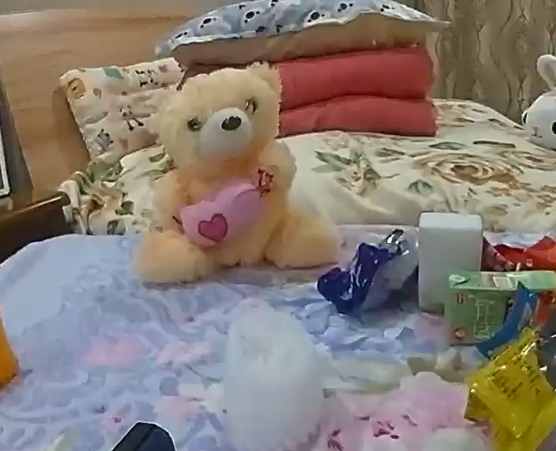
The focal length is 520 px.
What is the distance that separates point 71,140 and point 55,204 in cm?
27.0

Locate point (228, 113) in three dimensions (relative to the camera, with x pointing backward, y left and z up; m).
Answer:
(-0.483, 0.048, 0.104)

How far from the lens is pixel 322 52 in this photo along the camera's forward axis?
41.72 inches

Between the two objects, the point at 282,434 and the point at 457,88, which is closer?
the point at 282,434

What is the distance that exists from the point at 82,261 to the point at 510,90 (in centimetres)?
149.9

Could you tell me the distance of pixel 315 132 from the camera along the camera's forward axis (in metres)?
1.048

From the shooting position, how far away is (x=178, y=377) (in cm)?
34.7

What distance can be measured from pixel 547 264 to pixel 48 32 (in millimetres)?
1279

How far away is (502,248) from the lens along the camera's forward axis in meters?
0.427

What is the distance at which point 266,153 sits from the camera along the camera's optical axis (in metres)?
0.508

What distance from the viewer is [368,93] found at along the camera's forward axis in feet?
3.446

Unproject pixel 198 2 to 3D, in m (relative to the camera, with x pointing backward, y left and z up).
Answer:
(-1.794, 0.319, 0.813)

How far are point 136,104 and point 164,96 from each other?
0.106 meters

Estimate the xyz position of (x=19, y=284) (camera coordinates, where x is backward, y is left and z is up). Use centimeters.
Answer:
(-54.1, 29.5, -5.8)

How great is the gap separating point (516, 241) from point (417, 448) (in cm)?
35.9

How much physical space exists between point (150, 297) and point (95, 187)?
72.0 cm

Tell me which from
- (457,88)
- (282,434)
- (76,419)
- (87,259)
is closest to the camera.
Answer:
(282,434)

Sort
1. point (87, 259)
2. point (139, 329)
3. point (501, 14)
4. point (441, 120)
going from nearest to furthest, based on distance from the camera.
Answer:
point (139, 329) < point (87, 259) < point (441, 120) < point (501, 14)

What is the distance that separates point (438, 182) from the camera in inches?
28.58

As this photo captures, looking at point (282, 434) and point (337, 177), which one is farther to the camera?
point (337, 177)

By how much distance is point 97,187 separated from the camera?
112.2 cm

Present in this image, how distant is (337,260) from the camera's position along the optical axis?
524 mm

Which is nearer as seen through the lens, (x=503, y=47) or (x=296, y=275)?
(x=296, y=275)
